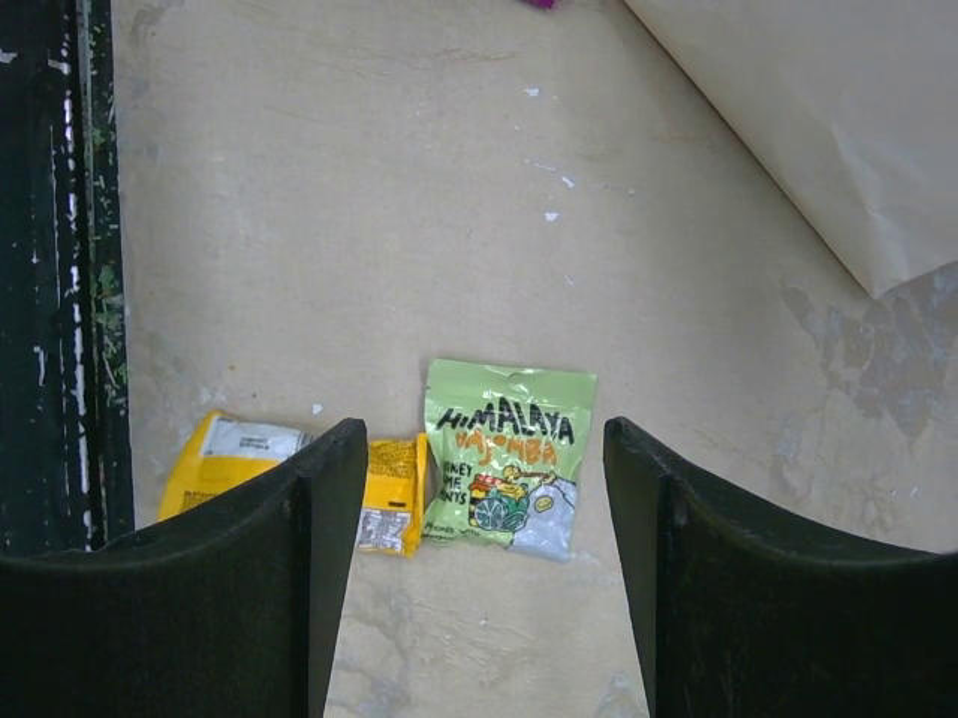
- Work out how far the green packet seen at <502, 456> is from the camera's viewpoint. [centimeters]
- 30.6 centimeters.
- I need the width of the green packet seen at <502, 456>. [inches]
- 3.2 inches.
